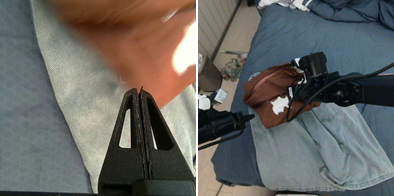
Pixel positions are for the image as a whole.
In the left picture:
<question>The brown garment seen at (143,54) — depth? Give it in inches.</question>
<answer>7.2 inches</answer>
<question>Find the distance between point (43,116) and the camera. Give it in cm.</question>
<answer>17.6 centimetres</answer>
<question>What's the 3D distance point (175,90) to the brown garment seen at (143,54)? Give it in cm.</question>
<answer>6.8 centimetres</answer>
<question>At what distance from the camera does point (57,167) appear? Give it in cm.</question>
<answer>19.0 centimetres</answer>
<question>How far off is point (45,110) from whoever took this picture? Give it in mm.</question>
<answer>177 millimetres</answer>
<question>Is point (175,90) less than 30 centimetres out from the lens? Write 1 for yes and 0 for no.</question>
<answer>1</answer>
